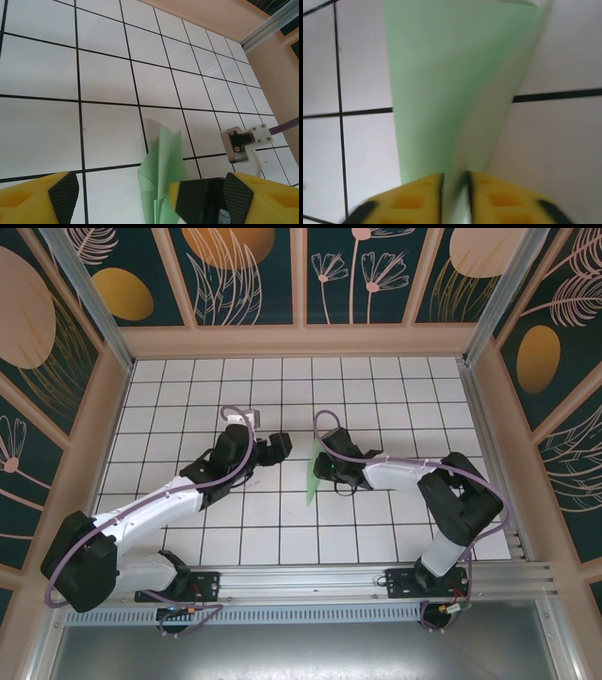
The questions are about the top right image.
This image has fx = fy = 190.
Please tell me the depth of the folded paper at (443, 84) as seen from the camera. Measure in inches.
4.6
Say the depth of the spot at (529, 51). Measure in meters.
0.098
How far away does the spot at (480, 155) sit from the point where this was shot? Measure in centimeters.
10.8
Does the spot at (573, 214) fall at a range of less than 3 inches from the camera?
no
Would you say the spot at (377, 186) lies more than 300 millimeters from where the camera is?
no
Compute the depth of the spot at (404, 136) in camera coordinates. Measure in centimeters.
13.1
